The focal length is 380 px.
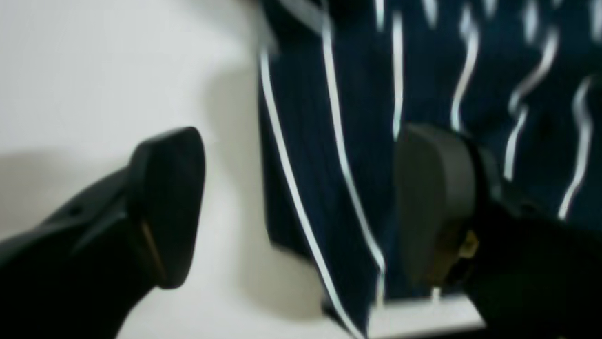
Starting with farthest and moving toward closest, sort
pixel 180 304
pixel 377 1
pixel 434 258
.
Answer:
1. pixel 180 304
2. pixel 377 1
3. pixel 434 258

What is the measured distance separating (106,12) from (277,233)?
0.135 metres

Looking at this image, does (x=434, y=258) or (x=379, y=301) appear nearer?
(x=434, y=258)

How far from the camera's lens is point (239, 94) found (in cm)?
18.1

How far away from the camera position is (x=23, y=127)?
0.201 metres

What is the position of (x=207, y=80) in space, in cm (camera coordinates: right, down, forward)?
(-4.5, -4.2, 18.1)

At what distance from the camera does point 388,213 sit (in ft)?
0.632

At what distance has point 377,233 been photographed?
196 millimetres

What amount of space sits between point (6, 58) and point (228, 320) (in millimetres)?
182

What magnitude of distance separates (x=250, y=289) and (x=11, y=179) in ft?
0.484

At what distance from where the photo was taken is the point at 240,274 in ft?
0.691

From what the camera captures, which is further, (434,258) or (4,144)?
(4,144)

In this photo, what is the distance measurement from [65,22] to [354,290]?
19.9cm

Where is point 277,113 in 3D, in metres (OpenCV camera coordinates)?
(-0.011, -0.027, 0.179)

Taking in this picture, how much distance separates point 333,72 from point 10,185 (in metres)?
0.191

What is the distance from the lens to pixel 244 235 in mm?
203

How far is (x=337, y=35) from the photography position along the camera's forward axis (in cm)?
16.8

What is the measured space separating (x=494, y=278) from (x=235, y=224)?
146 millimetres

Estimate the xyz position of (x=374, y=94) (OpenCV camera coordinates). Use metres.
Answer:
(0.035, -0.036, 0.178)

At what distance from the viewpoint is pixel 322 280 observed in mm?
204

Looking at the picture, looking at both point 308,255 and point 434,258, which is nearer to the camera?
point 434,258

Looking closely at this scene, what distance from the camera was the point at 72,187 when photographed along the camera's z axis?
0.208 meters

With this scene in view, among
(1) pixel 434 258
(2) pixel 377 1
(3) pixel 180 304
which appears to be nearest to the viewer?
(1) pixel 434 258
